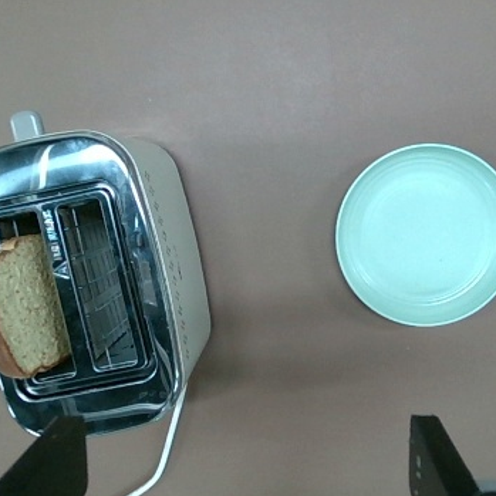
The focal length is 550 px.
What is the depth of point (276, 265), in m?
0.621
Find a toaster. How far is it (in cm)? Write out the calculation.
Location: (101, 198)
Edges: (53, 133), (124, 428)
Apparent span = √((124 − 53)² + (428 − 133)²) = 303 px
Actual span ≈ 24.4 cm
Distance = focal length × actual span ÷ apparent span = 550 × 24.4 ÷ 303 = 44.3 cm
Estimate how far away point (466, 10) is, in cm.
59.1
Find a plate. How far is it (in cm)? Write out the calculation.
Location: (427, 220)
Edges: (427, 144), (427, 326)
Apparent span = 326 − 144 = 182 px
Actual span ≈ 19.9 cm
Distance = focal length × actual span ÷ apparent span = 550 × 19.9 ÷ 182 = 60.1 cm
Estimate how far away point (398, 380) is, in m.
0.633
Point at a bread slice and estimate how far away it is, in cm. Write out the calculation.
Location: (19, 309)
Edges: (2, 243), (35, 374)
Apparent span = √((35 − 2)² + (374 − 243)²) = 135 px
Actual span ≈ 10.4 cm
Distance = focal length × actual span ÷ apparent span = 550 × 10.4 ÷ 135 = 42.4 cm
